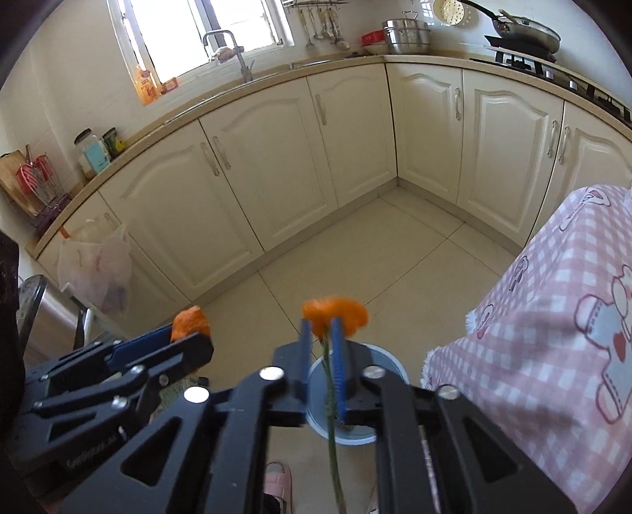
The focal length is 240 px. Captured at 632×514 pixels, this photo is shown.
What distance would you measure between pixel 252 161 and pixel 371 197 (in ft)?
2.350

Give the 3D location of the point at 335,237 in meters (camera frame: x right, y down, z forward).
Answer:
(0.085, -0.133, 1.198)

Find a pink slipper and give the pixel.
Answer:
[278,480]

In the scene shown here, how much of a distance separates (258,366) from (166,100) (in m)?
1.396

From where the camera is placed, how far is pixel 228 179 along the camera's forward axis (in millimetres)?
826

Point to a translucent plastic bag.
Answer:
[94, 272]

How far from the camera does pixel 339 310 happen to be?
12.7 centimetres

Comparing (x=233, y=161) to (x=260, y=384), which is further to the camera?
(x=233, y=161)

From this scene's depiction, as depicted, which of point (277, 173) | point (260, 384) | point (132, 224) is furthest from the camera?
point (277, 173)

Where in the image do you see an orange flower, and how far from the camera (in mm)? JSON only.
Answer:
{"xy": [336, 310], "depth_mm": 126}

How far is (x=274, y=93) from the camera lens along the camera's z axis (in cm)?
70.8

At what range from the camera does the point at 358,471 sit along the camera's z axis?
0.532 meters

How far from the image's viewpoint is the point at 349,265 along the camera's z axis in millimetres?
1065

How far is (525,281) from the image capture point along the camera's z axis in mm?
220

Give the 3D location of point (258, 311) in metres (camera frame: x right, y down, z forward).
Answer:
(-0.259, 0.203, 1.013)

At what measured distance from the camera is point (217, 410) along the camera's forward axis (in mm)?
63

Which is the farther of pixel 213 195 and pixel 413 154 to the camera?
pixel 413 154

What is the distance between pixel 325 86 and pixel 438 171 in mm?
661

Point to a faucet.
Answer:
[238,51]

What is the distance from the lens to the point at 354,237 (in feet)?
3.823

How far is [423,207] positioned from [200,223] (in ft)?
3.558
